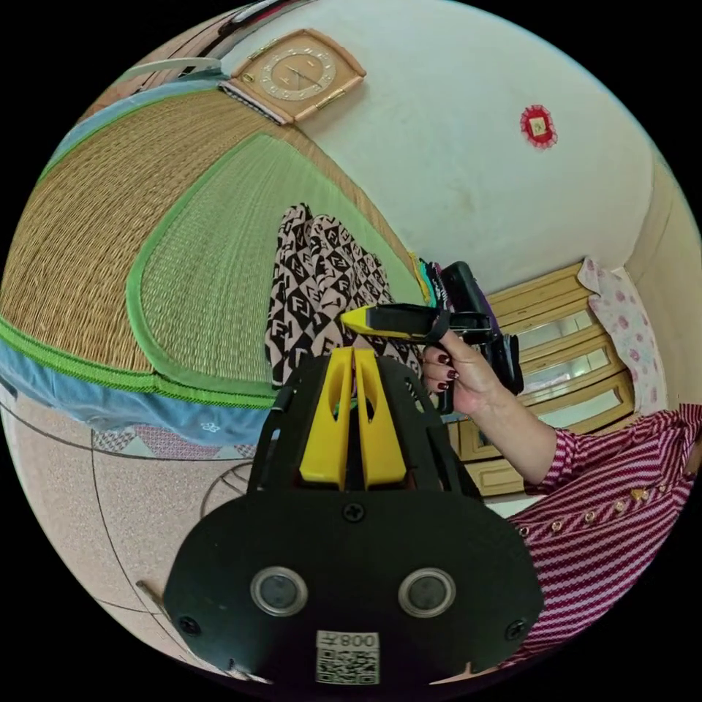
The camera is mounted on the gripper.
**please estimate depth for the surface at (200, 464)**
519mm

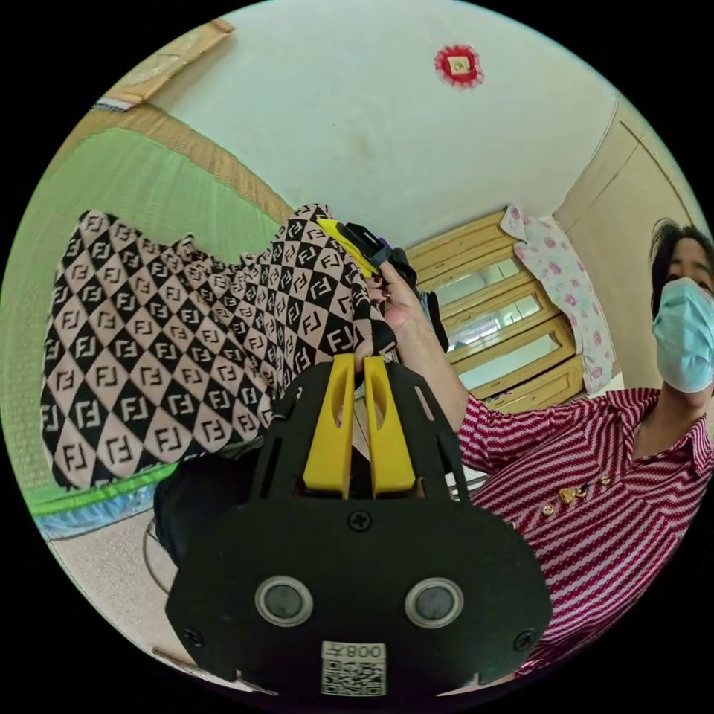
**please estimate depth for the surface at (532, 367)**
1366mm

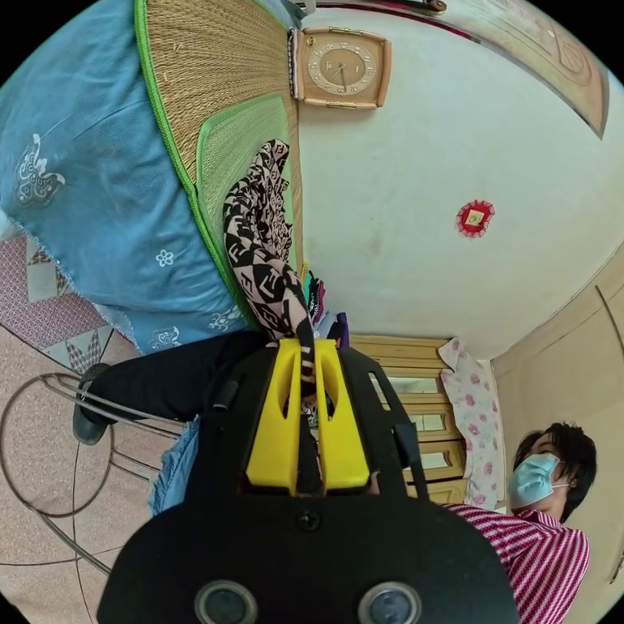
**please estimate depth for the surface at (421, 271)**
1634mm

